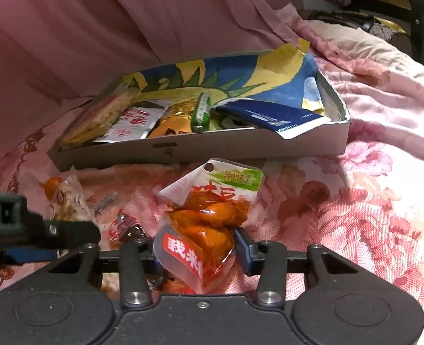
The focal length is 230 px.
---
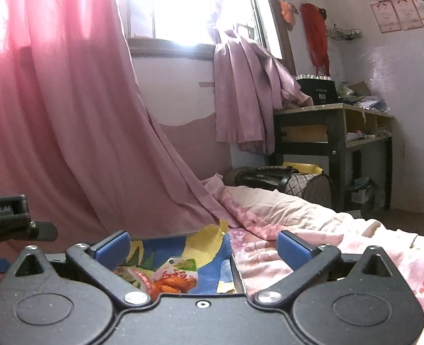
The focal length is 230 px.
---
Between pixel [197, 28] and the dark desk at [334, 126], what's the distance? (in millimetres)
661 mm.

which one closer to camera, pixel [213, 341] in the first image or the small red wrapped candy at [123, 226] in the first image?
Pixel [213, 341] in the first image.

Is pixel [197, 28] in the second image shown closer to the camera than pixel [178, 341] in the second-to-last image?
No.

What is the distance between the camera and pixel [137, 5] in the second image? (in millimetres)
653 mm.

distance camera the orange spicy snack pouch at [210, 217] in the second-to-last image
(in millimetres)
132 mm.

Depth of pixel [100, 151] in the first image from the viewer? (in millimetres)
219 mm.

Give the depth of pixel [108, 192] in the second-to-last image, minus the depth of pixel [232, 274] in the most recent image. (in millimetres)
-111 mm.

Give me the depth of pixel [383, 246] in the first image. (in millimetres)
132 mm.

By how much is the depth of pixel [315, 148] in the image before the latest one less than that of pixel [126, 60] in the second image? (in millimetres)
304 mm.

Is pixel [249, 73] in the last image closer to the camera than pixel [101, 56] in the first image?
No.

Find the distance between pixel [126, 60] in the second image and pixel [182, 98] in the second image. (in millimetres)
288 mm.

